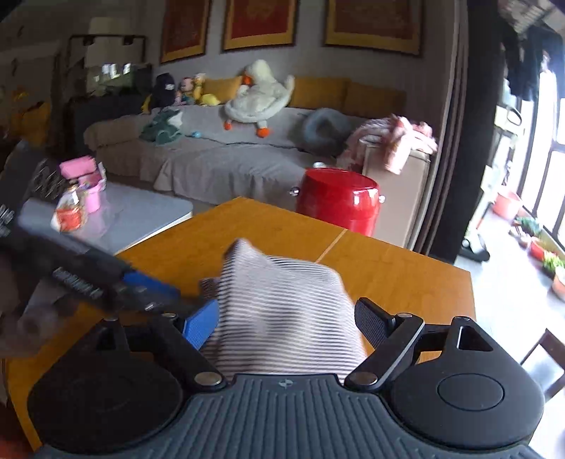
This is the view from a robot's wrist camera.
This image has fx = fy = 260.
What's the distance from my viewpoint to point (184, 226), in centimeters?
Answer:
47.3 cm
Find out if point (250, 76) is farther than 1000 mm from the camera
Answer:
yes
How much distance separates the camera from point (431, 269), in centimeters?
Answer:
40.8 cm
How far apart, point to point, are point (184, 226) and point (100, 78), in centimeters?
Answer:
281.9 cm
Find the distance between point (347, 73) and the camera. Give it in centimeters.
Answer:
148.7 cm
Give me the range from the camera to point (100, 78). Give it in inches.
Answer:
73.9 in
